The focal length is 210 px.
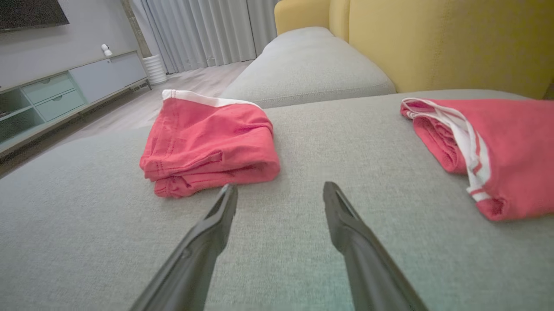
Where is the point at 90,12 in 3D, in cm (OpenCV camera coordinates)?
(-216.1, -185.3, 231.5)

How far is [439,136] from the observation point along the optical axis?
23.4 cm

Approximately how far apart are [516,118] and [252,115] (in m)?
0.296

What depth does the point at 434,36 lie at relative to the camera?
1.515ft

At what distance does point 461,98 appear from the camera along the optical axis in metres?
0.348

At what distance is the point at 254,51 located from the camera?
3.519 metres

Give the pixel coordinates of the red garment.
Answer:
(208, 143)

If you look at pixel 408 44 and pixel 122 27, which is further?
pixel 122 27

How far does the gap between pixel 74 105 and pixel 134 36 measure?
171.8cm

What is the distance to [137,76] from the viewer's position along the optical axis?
2.672 m

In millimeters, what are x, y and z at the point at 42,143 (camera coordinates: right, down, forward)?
(-2153, -272, 1849)

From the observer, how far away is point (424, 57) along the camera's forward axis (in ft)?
1.638

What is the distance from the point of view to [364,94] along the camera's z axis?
1.938ft

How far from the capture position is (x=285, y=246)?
0.172 metres

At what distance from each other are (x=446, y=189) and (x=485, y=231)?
1.77 inches

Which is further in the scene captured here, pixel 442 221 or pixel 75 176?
pixel 75 176

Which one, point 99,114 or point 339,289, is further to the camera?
point 99,114

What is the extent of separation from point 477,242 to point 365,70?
0.638m
